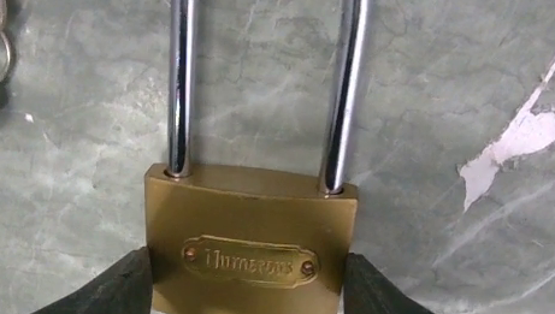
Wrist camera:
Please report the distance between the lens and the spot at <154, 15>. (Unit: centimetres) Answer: 13.3 centimetres
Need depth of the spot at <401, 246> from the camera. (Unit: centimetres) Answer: 15.4 centimetres
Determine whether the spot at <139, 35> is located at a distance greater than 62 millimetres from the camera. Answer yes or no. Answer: Yes
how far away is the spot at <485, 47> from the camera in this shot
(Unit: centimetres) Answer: 13.2 centimetres
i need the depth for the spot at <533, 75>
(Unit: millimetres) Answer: 134 millimetres
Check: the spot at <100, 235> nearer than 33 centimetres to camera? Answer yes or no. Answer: Yes
